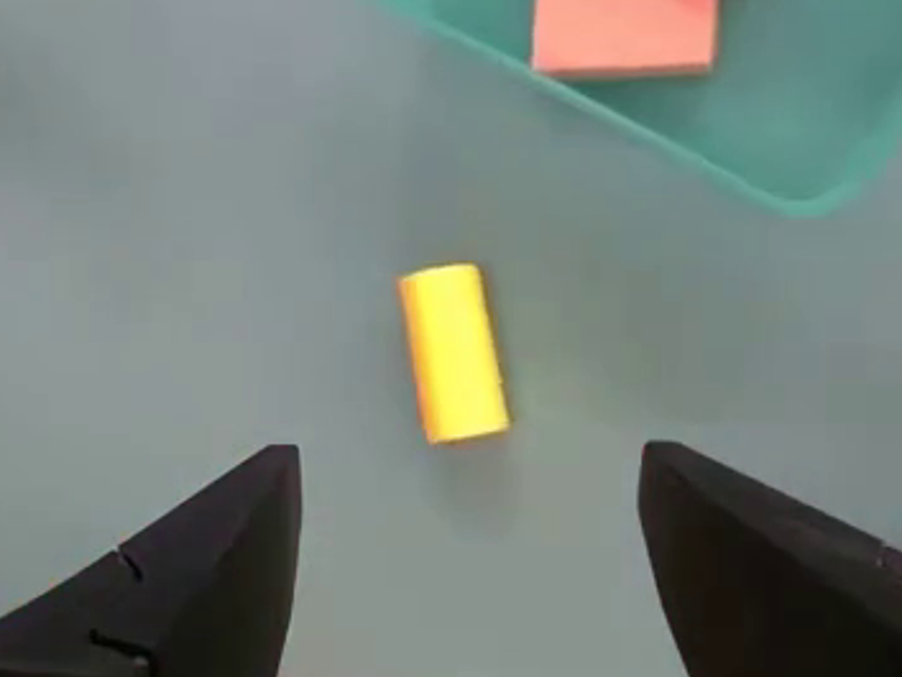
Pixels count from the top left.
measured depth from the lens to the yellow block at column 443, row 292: 295 millimetres
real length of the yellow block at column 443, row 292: 59 millimetres
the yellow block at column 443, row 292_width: 29 millimetres
